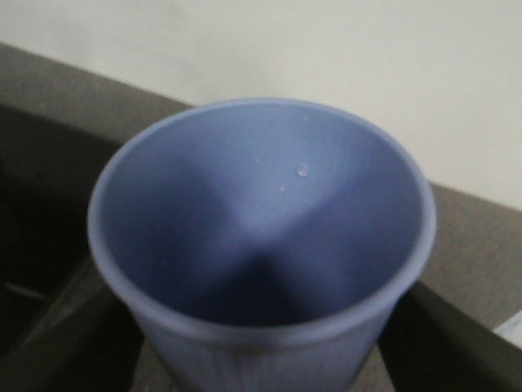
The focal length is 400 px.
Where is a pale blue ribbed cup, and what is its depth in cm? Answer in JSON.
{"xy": [262, 229], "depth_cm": 13.6}
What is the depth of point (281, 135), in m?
0.119
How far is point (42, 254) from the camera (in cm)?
26.4
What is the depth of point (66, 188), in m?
0.308
